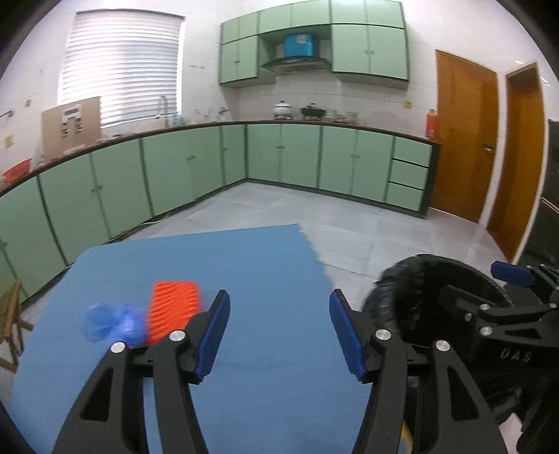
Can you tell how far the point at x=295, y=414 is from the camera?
around 15.7 cm
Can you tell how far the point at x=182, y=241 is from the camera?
around 43.0 cm
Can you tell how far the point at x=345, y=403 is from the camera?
around 16.2 cm
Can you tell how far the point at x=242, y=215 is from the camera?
around 176.3 cm
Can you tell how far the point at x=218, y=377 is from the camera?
around 19.2 cm
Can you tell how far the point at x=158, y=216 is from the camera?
around 169.2 cm
